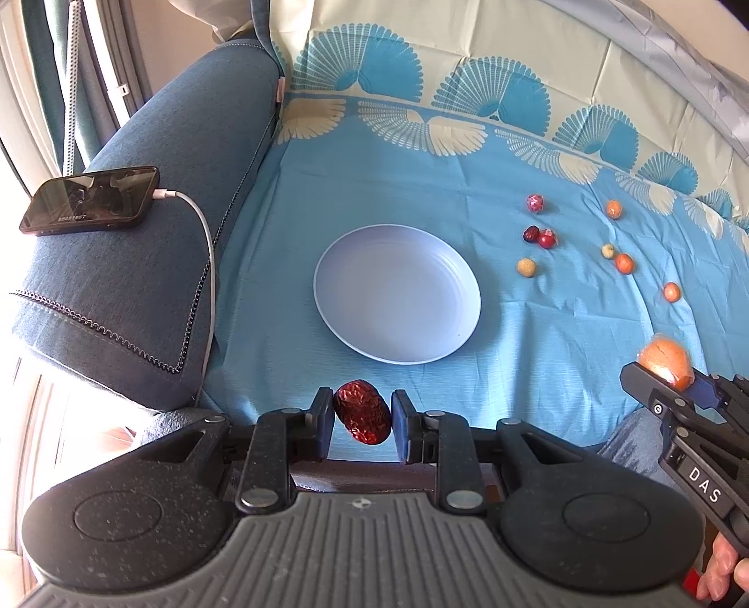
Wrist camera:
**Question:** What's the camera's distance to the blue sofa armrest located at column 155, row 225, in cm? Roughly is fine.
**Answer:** Its depth is about 28 cm.

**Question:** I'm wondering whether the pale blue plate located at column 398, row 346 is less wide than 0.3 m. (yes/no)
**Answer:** yes

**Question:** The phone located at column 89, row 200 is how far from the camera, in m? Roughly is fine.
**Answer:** The camera is 0.25 m from the phone located at column 89, row 200.

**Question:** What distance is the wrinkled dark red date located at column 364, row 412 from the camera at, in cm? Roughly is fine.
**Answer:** 13 cm from the camera.

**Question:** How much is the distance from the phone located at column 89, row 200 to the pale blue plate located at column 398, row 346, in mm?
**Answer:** Looks like 368 mm.

